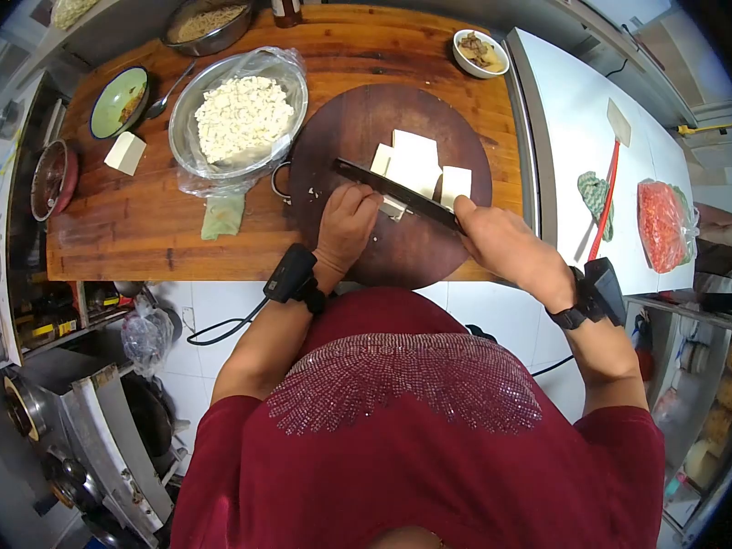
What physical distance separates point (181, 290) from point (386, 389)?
4.416ft

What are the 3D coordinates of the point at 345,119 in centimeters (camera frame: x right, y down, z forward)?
(-3.0, -25.4, 40.9)

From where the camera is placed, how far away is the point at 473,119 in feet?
1.536

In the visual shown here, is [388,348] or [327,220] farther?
[327,220]

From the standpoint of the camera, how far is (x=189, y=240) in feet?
1.448

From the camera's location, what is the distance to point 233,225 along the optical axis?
42.8 centimetres

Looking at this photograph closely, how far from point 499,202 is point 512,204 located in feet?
0.105

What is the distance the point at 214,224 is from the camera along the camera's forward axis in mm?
414

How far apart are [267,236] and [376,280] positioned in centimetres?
19.7

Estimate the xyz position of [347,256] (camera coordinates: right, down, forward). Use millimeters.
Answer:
(-25, -24, 367)

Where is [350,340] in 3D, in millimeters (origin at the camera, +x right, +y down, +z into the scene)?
(-12, 54, 226)

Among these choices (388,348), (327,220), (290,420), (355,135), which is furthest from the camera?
(355,135)

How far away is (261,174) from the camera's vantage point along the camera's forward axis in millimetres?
397

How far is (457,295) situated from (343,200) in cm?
103.5

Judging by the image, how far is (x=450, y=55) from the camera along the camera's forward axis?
44.7 centimetres

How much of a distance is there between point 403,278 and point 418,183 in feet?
0.488

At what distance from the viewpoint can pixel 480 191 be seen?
438mm

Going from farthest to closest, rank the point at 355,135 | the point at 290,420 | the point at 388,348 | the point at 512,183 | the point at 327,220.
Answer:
the point at 512,183, the point at 355,135, the point at 327,220, the point at 388,348, the point at 290,420

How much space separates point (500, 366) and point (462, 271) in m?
0.267

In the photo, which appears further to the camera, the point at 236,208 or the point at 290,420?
the point at 236,208

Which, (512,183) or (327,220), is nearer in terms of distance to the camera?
(327,220)

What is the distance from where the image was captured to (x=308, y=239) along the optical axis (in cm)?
41.8

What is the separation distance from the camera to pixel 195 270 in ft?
1.454
